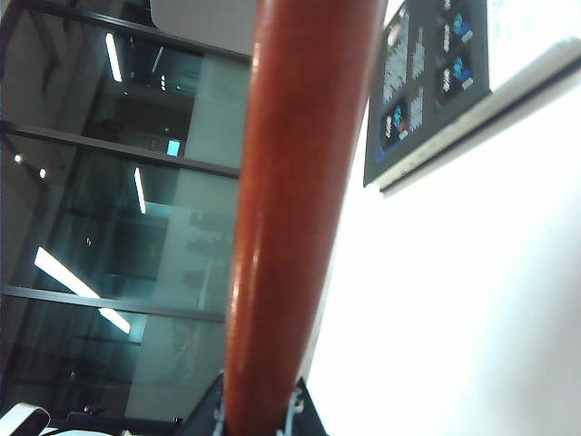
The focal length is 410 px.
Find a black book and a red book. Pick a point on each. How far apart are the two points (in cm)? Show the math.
Black book: at (436, 81), depth: about 31.2 cm
Red book: at (300, 182), depth: about 6.8 cm
Gap across the image: about 14.2 cm
Depth gap = 31.2 - 6.8 = 24.4 cm
Distance = sqrt(gap across the image^2 + depth gap^2) = sqrt(14.2^2 + 24.4^2) = 28.2 cm
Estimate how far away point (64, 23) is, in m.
3.60
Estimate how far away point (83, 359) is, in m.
2.79
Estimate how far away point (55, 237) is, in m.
3.05
